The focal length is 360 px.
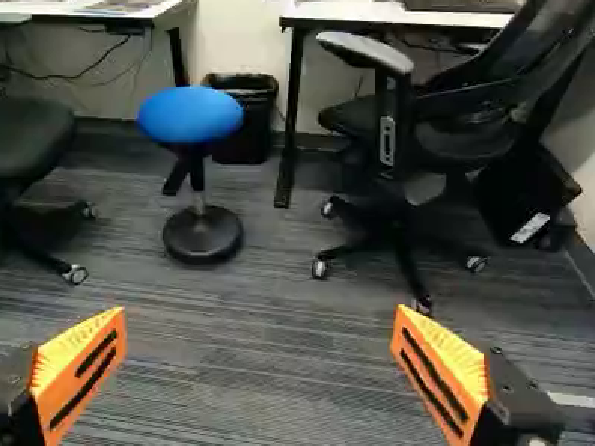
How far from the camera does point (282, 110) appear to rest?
200.2 cm

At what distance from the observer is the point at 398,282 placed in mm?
1385

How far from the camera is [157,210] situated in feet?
5.187

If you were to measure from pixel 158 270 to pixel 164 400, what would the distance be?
507mm

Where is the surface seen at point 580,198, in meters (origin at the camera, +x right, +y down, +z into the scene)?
(1.103, -0.095, 1.571)

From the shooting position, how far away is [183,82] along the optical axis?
1710 millimetres

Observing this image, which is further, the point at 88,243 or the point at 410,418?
the point at 88,243

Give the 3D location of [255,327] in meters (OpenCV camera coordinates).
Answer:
(-0.142, 0.342, 1.152)

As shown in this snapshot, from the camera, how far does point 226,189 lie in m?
1.765

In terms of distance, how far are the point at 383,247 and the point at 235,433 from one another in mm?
918

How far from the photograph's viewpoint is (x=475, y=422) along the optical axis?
0.402ft

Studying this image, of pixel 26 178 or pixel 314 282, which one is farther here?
pixel 314 282

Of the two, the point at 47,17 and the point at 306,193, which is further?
the point at 306,193

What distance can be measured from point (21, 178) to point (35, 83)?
151.5 centimetres

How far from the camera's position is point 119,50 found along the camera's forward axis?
1837 millimetres

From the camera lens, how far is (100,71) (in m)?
1.907

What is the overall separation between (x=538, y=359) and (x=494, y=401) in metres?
1.307

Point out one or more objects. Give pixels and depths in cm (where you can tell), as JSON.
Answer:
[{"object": "black bin", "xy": [250, 109]}, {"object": "black office chair", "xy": [478, 107], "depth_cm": 91.8}, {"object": "blue stool", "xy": [193, 115], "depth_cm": 100.7}]
